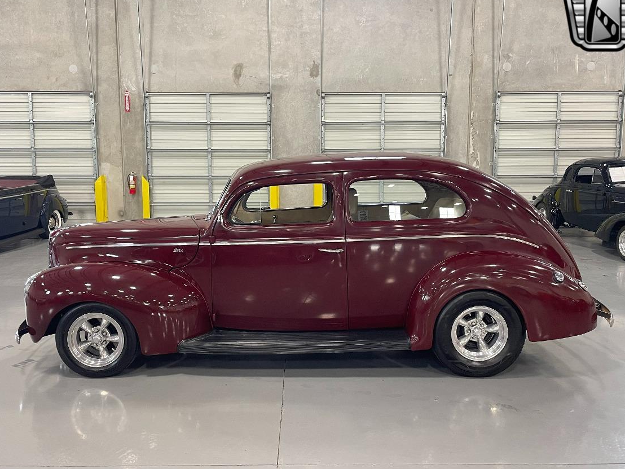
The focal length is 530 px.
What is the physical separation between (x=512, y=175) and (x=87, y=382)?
1077cm

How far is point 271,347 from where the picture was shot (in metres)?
3.81

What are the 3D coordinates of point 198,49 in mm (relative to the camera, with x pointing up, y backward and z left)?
(4132, -11790, 2559)

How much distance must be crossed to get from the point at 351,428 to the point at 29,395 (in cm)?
226

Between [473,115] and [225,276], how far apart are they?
9.57 meters

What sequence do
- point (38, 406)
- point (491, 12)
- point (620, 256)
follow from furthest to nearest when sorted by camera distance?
point (491, 12) → point (620, 256) → point (38, 406)

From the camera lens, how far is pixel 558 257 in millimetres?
4035

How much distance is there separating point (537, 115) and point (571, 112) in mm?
783

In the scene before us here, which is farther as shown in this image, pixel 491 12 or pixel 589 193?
pixel 491 12

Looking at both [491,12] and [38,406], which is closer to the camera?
[38,406]

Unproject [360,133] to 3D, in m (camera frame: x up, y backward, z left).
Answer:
(2.31, -12.10, -1.10)

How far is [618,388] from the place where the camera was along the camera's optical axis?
12.4 feet

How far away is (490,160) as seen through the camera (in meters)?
12.2

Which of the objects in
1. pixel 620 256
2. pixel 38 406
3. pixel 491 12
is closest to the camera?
pixel 38 406

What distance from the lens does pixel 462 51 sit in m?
11.8

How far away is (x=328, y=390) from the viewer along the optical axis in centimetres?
374

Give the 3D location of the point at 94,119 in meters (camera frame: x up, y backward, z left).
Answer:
(2.59, -11.87, 4.93)

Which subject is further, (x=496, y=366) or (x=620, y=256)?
(x=620, y=256)

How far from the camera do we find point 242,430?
320cm

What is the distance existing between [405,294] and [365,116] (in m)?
8.60

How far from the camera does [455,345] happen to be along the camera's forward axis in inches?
152

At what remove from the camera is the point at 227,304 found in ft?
13.3

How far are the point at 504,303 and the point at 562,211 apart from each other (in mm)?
7052
